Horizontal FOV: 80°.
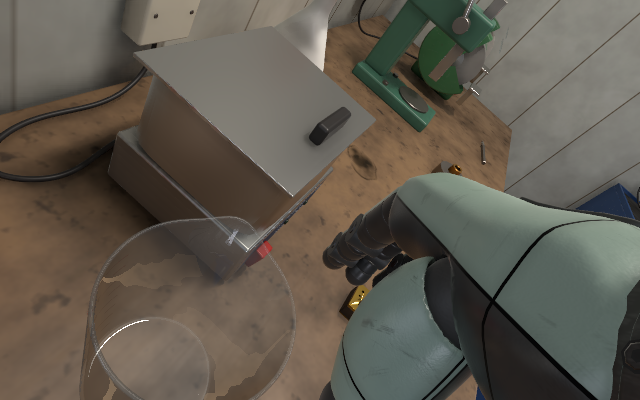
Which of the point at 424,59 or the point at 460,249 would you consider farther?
the point at 424,59

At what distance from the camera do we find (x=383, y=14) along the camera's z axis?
1.38 metres

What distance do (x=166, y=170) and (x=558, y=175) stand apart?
4.783 ft

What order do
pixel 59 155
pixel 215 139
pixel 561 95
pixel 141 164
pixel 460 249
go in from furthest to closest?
pixel 561 95, pixel 59 155, pixel 141 164, pixel 215 139, pixel 460 249

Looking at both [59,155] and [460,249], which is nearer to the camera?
[460,249]

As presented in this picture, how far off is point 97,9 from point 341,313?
1.390ft

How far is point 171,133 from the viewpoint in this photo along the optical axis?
0.33 m

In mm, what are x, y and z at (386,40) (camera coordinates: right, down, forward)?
(150, -359, 855)

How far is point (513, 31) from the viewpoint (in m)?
1.25

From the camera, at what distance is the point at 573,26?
3.865ft

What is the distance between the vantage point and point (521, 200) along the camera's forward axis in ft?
0.31

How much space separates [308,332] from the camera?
419 millimetres

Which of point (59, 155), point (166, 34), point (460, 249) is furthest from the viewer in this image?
point (166, 34)

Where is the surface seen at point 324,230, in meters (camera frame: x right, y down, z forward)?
(0.006, 0.043, 0.529)

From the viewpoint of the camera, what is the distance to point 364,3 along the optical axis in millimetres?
1100

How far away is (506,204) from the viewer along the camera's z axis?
8.8 cm

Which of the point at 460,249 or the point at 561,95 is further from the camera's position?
the point at 561,95

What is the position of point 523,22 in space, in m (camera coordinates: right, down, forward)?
(0.659, -0.575, 1.229)

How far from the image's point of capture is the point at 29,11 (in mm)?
334

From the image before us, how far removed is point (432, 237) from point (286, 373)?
33.0cm

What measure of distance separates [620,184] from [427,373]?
1595mm

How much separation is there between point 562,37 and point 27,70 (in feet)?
4.59

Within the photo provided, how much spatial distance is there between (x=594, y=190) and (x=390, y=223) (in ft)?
5.15
